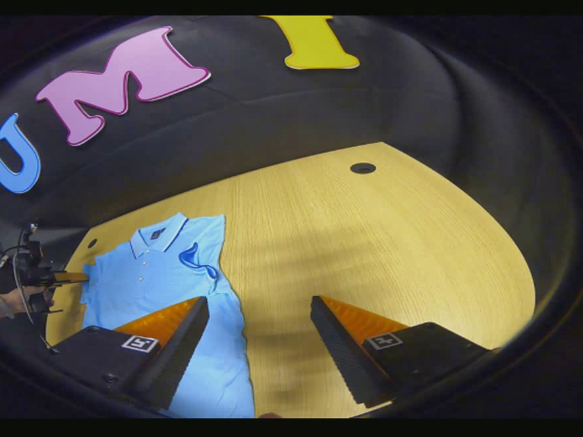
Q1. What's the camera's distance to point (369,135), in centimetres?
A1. 52.7 centimetres or so.

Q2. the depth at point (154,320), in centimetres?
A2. 8.0 centimetres from the camera.

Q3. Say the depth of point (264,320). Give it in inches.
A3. Roughly 8.7 inches from the viewpoint.

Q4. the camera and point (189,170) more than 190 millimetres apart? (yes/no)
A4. Yes

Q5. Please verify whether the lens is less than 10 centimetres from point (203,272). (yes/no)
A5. No

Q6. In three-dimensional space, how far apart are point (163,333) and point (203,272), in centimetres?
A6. Straight line: 23.6 centimetres.

